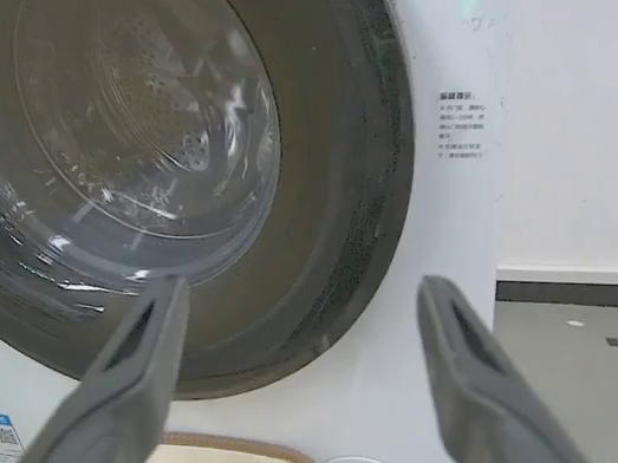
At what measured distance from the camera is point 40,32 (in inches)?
19.12

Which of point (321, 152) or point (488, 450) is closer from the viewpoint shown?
point (488, 450)

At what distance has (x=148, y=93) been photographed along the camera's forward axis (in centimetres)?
49.6

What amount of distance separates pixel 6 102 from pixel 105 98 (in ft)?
0.324

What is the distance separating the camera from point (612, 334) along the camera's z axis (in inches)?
36.76

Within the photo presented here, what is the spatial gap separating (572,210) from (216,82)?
26.53 inches

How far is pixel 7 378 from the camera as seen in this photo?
2.062 feet

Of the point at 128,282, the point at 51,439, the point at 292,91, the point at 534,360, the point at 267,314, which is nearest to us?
the point at 51,439

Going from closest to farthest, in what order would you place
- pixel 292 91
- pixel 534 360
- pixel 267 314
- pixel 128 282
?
pixel 292 91
pixel 267 314
pixel 128 282
pixel 534 360

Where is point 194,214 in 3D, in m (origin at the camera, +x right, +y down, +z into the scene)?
(-0.107, -0.015, 0.533)

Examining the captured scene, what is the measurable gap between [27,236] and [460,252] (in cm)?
40.0

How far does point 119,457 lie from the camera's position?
7.6cm

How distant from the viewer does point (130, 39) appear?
47.2 centimetres

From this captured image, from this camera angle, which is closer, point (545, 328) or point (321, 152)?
point (321, 152)

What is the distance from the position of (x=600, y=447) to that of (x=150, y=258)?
60.9 centimetres

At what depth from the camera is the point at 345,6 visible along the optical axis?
0.345 metres

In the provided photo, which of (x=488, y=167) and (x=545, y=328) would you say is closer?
(x=488, y=167)

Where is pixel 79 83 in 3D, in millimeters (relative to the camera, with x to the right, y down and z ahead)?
(-201, -130, 506)

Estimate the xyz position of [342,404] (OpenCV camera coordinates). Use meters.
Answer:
(0.031, 0.163, 0.534)

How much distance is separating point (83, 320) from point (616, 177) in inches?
30.77

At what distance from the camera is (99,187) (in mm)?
553

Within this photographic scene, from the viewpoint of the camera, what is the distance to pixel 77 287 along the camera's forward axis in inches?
21.27

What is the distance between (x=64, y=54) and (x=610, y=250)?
84.6 centimetres
